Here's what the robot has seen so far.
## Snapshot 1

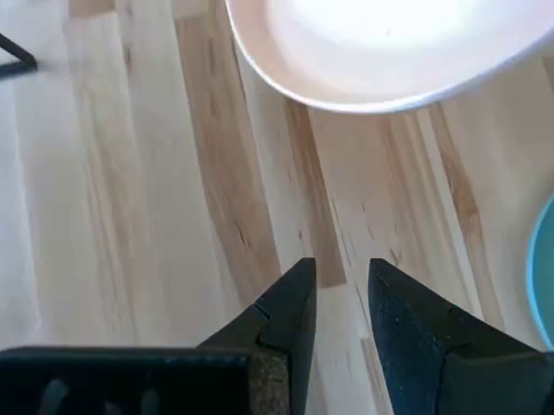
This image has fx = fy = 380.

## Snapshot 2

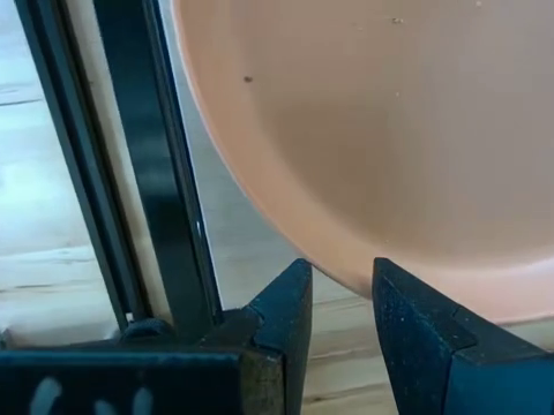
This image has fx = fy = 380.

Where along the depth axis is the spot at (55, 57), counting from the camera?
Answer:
9.9 in
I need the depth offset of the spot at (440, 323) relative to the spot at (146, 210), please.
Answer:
-8.4 in
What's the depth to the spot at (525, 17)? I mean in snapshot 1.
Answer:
4.6 in
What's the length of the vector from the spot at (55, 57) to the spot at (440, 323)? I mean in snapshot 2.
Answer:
10.9 in
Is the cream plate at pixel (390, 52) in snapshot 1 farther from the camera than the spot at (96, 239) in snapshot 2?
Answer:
nope
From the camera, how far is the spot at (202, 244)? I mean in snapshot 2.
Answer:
11.5 in
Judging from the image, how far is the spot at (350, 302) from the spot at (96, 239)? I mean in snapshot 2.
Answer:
8.1 in
